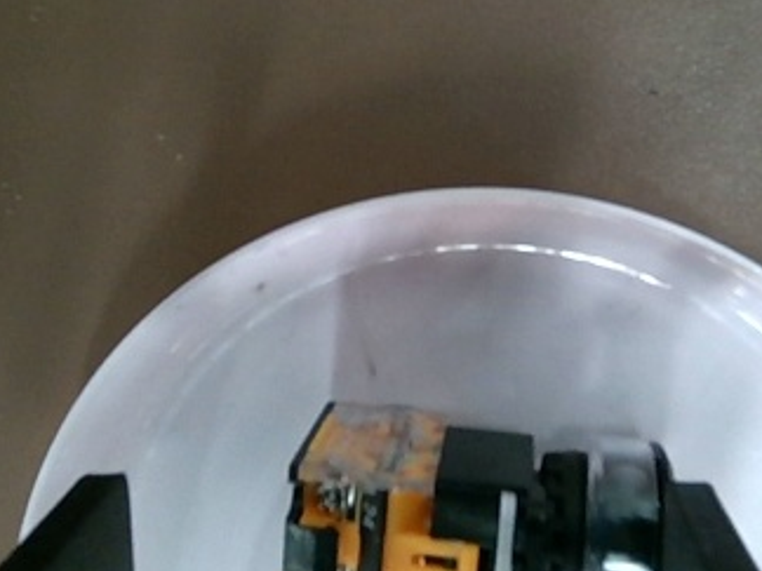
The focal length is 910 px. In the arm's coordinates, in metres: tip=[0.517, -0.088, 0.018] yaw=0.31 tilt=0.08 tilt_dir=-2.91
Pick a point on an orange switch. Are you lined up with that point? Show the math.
Orange switch: pixel (412, 525)
Spot straight below the gripper: (406, 504)
Offset right in the image ≈ 0.003 m
Offset up in the image ≈ 0.003 m
Image right, in the arm's axes = (cos(yaw), sin(yaw)) = (cos(0.31), sin(0.31)) = (0.952, 0.305)
Image up, in the arm's axes = (-sin(yaw), cos(yaw)) = (-0.305, 0.952)
Move = offset right × image right + offset up × image up = 0.003 × (0.952, 0.305) + 0.003 × (-0.305, 0.952) = (0.002, 0.004) m
New position = tip + move = (0.517, -0.088) + (0.002, 0.004) = (0.519, -0.084) m
Length of the move = √(0.002² + 0.004²) = 0.004 m
Lined up (within 0.02 m)? 0.004 < 0.02, so yes
